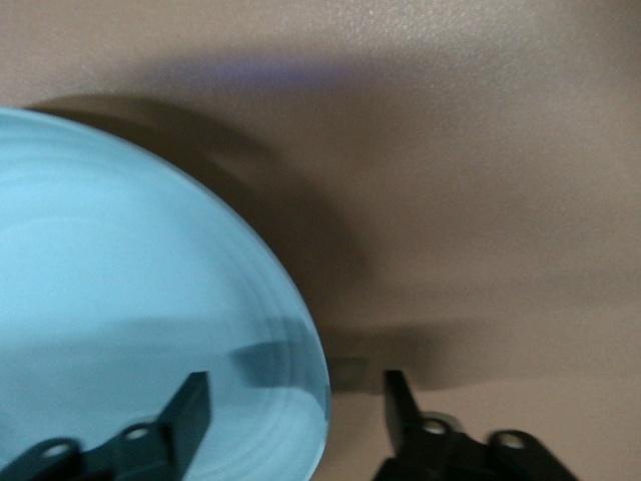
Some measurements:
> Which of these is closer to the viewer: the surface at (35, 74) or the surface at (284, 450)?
The surface at (35, 74) is the nearer one.
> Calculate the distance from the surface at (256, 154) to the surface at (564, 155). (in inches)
I get 3.9 in.
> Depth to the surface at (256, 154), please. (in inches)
That's 5.2 in.
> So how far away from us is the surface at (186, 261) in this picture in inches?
That's 5.8 in.
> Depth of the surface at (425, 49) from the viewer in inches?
It's 4.5 in away.
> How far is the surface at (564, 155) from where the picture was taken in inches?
I'd say 4.8 in.
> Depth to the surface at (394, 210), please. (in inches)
I'd estimate 5.3 in.
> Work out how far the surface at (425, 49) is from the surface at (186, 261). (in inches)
Roughly 4.3 in.
